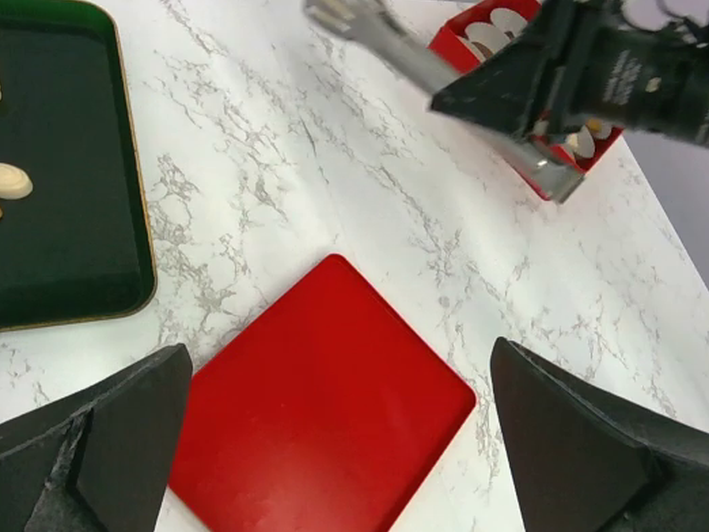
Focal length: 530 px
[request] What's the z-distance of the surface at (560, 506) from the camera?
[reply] From where the picture was taken, the surface at (560, 506) is about 10.1 centimeters away.
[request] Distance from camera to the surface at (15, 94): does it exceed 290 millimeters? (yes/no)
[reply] yes
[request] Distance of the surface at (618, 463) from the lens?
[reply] Measured from the camera, the surface at (618, 463) is 8.0 centimeters away.
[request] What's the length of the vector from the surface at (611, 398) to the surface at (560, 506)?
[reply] The 3D distance between the surface at (611, 398) and the surface at (560, 506) comes to 2.3 centimeters.
